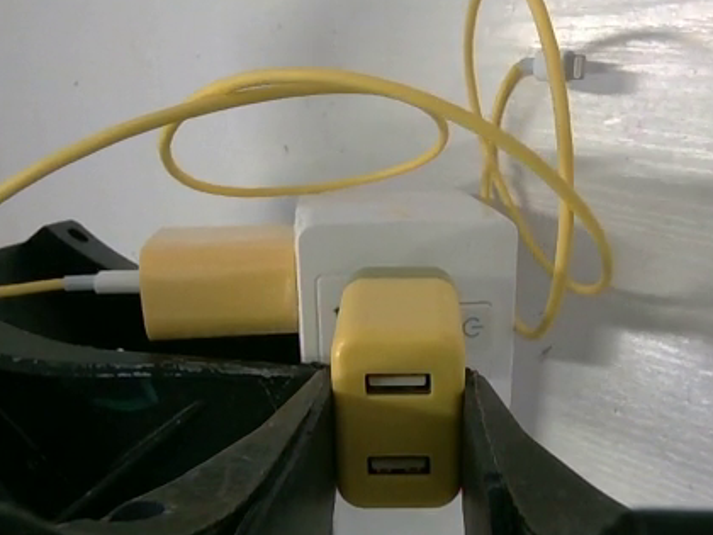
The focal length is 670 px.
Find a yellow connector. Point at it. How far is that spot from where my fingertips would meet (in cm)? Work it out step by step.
Where the fingertips would meet: at (400, 390), depth ≈ 14.9 cm
Yellow connector: at (398, 349), depth ≈ 12.9 cm
Ahead = object depth − fingertip depth = 12.9 − 14.9 = -2.0 cm
Right of the fingertips ≈ 0.0 cm
Down from the fingertips ≈ -1.0 cm
Distance = √(ahead² + right² + down²) = √((-2.0)² + 0.0² + (-1.0)²) = 2.2 cm
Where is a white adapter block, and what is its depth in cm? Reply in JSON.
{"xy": [348, 233], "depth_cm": 16.2}
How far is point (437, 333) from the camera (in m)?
0.13
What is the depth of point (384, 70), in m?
0.25
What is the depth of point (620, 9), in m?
0.19
